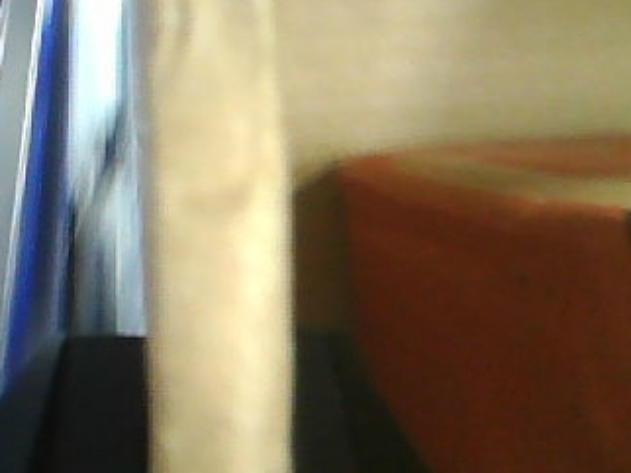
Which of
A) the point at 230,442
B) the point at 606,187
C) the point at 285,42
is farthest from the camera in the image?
the point at 285,42

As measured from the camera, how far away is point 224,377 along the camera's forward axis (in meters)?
0.08

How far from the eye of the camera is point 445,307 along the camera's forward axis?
210 millimetres

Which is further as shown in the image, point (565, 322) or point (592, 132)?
point (592, 132)

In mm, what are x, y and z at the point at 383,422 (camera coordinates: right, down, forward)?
(6, 17, 93)

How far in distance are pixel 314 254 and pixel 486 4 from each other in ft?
0.26

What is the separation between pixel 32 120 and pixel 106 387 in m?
0.47

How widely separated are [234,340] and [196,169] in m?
0.01

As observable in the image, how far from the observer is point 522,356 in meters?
0.19

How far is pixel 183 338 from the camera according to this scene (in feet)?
0.25

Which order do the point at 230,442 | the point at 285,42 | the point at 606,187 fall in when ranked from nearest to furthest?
the point at 230,442 < the point at 606,187 < the point at 285,42

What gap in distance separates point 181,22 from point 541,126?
195 millimetres

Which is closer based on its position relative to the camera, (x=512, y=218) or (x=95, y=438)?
(x=95, y=438)

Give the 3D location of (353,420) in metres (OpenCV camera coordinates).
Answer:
(0.003, 0.017, 0.092)

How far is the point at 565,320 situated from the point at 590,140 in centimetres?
9.7

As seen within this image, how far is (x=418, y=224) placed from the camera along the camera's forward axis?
0.697 ft

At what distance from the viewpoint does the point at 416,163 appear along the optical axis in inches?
9.22

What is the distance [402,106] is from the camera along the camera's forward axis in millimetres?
257

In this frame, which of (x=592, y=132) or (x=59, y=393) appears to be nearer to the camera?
(x=59, y=393)

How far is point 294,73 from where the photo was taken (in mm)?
253

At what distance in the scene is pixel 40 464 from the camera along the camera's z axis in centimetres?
8.3

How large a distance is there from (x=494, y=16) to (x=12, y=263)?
27.9 centimetres

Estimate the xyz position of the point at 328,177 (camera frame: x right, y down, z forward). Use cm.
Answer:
(0.3, -1.5, 25.6)
